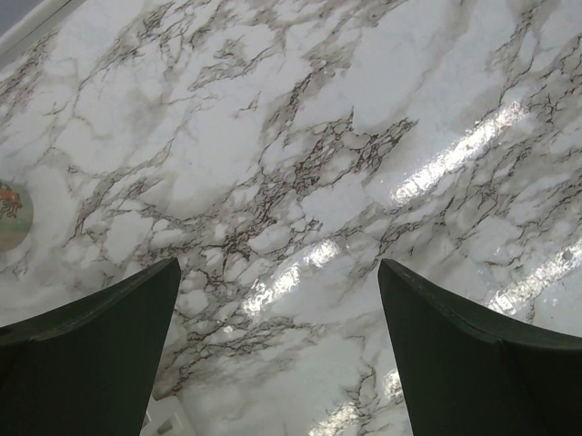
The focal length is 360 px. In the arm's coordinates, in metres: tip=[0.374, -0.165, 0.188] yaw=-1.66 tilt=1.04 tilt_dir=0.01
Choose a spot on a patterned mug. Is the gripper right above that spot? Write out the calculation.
Patterned mug: pixel (16, 213)
Spot straight below the gripper: (319, 272)
Gap right in the picture ≈ -0.298 m
Gap up in the picture ≈ 0.059 m
Picture right, in the arm's axes = (cos(yaw), sin(yaw)) = (cos(-1.66), sin(-1.66)) = (-0.089, -0.996)
Picture up, in the arm's axes = (-sin(yaw), cos(yaw)) = (0.996, -0.089)
Move = gap right × picture right + gap up × picture up = -0.298 × (-0.089, -0.996) + 0.059 × (0.996, -0.089) = (0.085, 0.292) m
New position = tip + move = (0.374, -0.165) + (0.085, 0.292) = (0.459, 0.127) m
Distance to move = √(0.085² + 0.292²) = 0.304 m
Lined up (within 0.02 m)? 0.304 ≥ 0.02, so no
